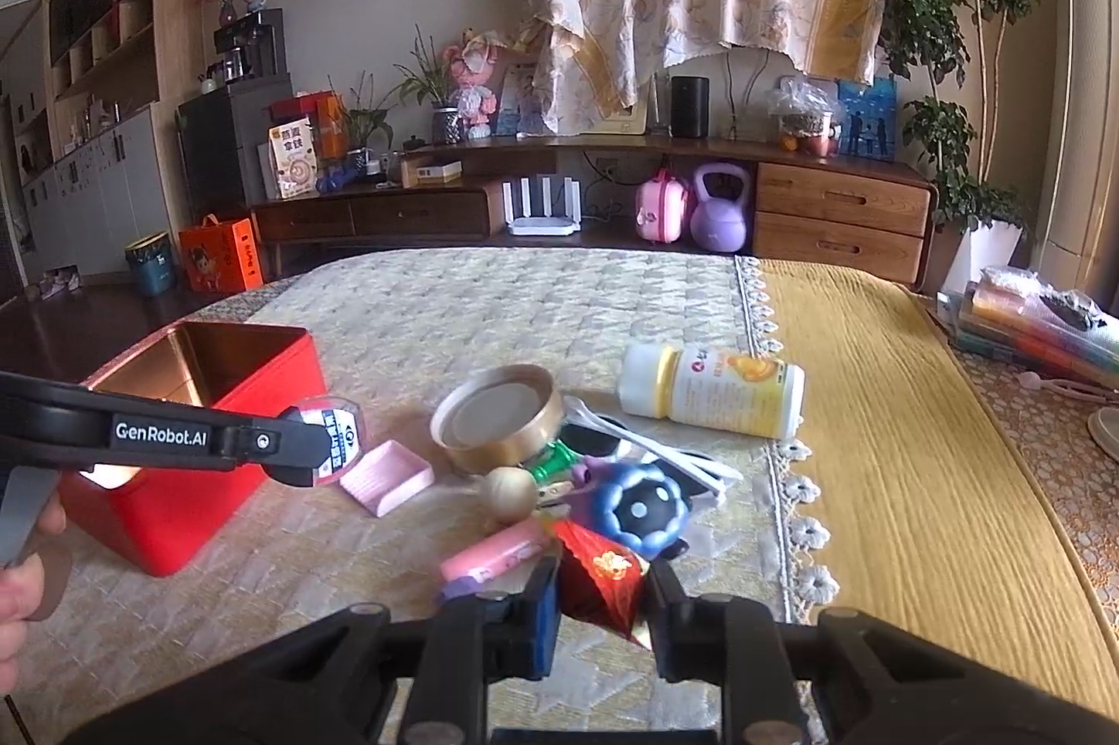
If I put my fingers on the left side of the beige ball @ 508,494, from the camera's view, are they between the beige ball @ 508,494 and the yellow bottle @ 712,390? No
To find the pink tray @ 391,479 in a copy of this photo rotated 180 degrees, should you look on the right or left? Right
To group a napkin with the red box @ 193,509, which side of the photo, left or right, should it be placed on? Left
With image rows numbered from the top starting at zero, is the row number of the yellow bottle @ 712,390 larger than that of the pink tube @ 495,556? No
Does the left side of the frame lie nearer to the red box @ 193,509 than the right side does? Yes
If the beige ball @ 508,494 tows the yellow bottle @ 712,390 behind it, which way is the pair heading in the image, left or right? Left
